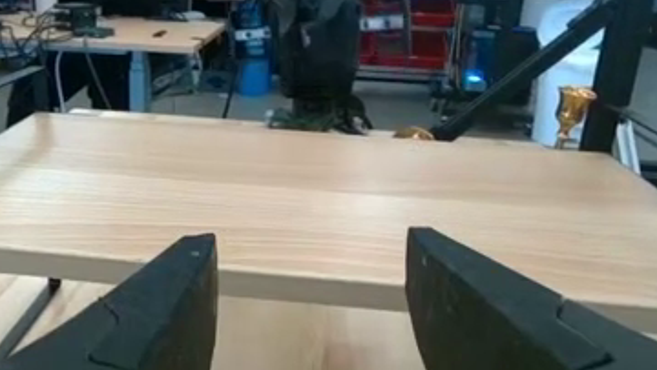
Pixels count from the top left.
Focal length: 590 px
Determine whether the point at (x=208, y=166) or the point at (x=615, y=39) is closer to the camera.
the point at (x=208, y=166)
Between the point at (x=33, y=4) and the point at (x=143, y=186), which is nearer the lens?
the point at (x=143, y=186)
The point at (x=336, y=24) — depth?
~57 cm
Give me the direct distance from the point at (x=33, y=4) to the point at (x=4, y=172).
~239 cm
